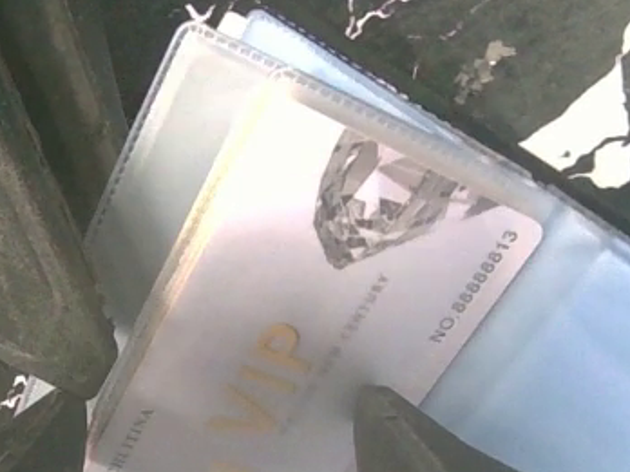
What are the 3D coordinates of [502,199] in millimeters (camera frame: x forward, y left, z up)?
(137, -31, 6)

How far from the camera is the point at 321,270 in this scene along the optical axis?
0.444 ft

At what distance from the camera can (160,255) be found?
13.4 centimetres

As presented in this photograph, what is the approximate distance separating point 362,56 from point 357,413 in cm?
7.1

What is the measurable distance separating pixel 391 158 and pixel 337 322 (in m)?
0.031

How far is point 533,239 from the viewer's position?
141mm

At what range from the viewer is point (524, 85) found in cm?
14.9

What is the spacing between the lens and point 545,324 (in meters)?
0.146

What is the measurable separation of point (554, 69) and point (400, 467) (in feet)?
0.256

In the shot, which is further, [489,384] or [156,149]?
[489,384]

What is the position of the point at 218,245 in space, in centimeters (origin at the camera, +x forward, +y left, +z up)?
(13.1, 1.6, -0.2)

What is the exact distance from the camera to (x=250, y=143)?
0.124 meters

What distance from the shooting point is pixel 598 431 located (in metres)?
0.144

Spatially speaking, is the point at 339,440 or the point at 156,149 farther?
the point at 339,440

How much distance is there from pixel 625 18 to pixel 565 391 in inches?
2.56

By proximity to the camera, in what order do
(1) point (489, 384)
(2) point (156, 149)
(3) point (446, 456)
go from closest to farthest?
(3) point (446, 456), (2) point (156, 149), (1) point (489, 384)

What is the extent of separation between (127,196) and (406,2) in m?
0.067

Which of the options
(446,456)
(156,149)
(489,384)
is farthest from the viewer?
(489,384)

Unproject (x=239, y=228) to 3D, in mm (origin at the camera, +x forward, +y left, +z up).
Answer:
(130, 13, 1)

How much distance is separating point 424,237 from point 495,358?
0.031 meters

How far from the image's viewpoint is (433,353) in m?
0.147

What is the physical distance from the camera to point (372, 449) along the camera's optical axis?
130 mm

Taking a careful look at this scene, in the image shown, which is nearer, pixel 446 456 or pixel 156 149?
pixel 446 456
